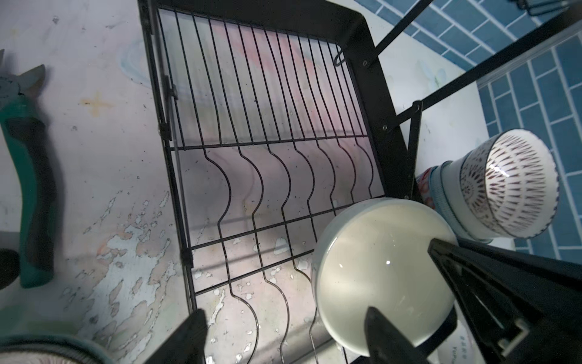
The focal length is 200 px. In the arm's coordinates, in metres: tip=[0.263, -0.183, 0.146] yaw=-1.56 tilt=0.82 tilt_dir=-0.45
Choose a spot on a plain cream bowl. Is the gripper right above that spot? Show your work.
Plain cream bowl: pixel (372, 267)
Spot straight below the gripper: (225, 283)
Error right in the picture ~ 0.111 m
Error up in the picture ~ 0.015 m
Picture right, in the arm's axes = (cos(yaw), sin(yaw)) = (cos(-1.56), sin(-1.56)) = (0.011, -1.000)
Picture up, in the arm's axes = (-sin(yaw), cos(yaw)) = (1.000, 0.011)
Move = error right * picture right + error up * picture up = 0.111 * (0.011, -1.000) + 0.015 * (1.000, 0.011) = (0.016, -0.111) m
Goal = tip + move = (0.263, -0.183) + (0.016, -0.111) = (0.279, -0.294) m
Distance to move = sqrt(0.016**2 + (-0.111)**2) = 0.112 m
Lined up (within 0.02 m)? 0.112 >= 0.02, so no
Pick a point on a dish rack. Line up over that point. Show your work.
Dish rack: pixel (279, 122)
Spot straight below the gripper: (225, 283)
Error right in the picture ~ 0.057 m
Error up in the picture ~ 0.184 m
Picture right, in the arm's axes = (cos(yaw), sin(yaw)) = (cos(-1.56), sin(-1.56)) = (0.011, -1.000)
Picture up, in the arm's axes = (-sin(yaw), cos(yaw)) = (1.000, 0.011)
Move = error right * picture right + error up * picture up = 0.057 * (0.011, -1.000) + 0.184 * (1.000, 0.011) = (0.185, -0.055) m
Goal = tip + move = (0.263, -0.183) + (0.185, -0.055) = (0.448, -0.238) m
Distance to move = sqrt(0.185**2 + (-0.055)**2) = 0.193 m
Lined up already (within 0.02 m)? 0.193 >= 0.02, so no
